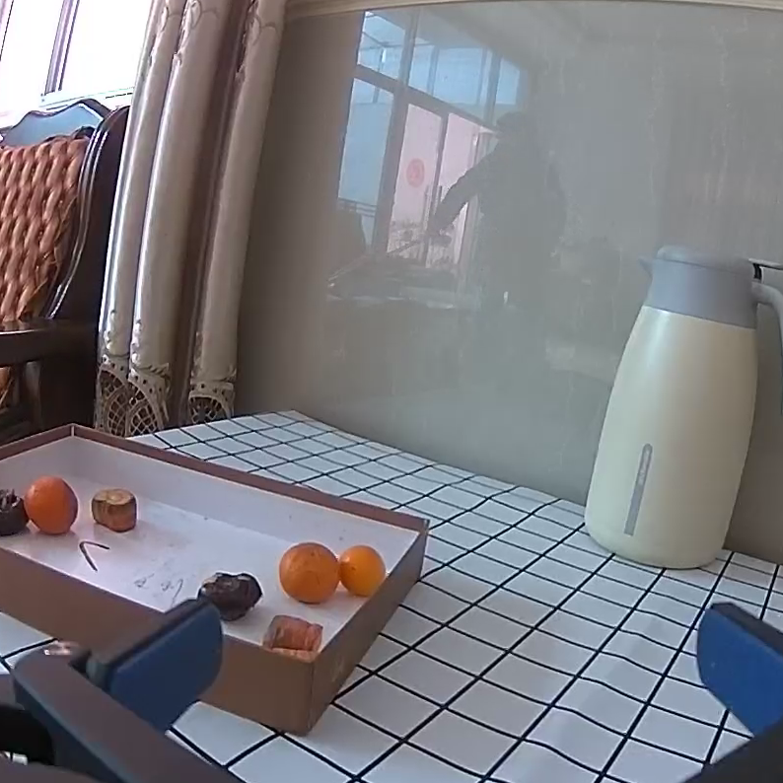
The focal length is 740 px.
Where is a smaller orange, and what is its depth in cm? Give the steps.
Pixel: (308, 571)
Edge pixels: (308, 542), (308, 604)
Apparent size = 604 - 542 = 62 px
Actual size ≈ 4.0 cm
Depth = focal length · actual size / apparent size = 740 · 4.0 / 62 = 47.7 cm
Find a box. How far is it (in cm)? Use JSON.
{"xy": [209, 518], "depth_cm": 56.0}
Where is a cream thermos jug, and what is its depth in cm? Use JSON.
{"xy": [679, 415], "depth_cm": 59.0}
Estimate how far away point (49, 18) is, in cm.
140.5
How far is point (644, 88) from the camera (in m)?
0.686
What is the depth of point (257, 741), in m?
0.328
